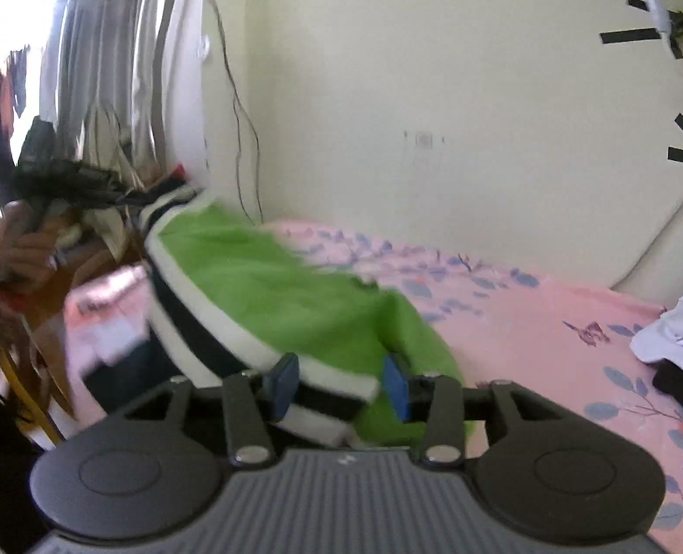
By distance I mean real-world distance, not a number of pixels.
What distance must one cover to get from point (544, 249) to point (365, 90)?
1.474 feet

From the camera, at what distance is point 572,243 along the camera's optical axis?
0.41 m

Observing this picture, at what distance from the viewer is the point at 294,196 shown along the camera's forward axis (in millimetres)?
830

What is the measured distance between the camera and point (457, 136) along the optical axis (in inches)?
19.34

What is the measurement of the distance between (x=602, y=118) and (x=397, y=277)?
1.357 feet

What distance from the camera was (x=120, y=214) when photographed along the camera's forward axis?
2.418ft

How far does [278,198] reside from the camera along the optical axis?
0.88 metres

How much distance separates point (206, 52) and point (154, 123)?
0.43 meters

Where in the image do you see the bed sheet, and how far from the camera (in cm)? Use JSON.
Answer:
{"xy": [535, 323], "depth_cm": 35.6}

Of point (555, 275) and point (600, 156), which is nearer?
point (600, 156)

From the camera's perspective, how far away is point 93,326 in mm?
445

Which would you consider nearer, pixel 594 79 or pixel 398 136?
pixel 594 79

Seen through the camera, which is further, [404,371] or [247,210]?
[247,210]

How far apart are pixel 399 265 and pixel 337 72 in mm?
434

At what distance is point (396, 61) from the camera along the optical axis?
50.5 centimetres

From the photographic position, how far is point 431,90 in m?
0.49

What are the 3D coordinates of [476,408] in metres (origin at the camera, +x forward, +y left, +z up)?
(0.082, -0.038, -0.037)

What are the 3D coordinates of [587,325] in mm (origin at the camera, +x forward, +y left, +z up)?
(330, -319, -61)
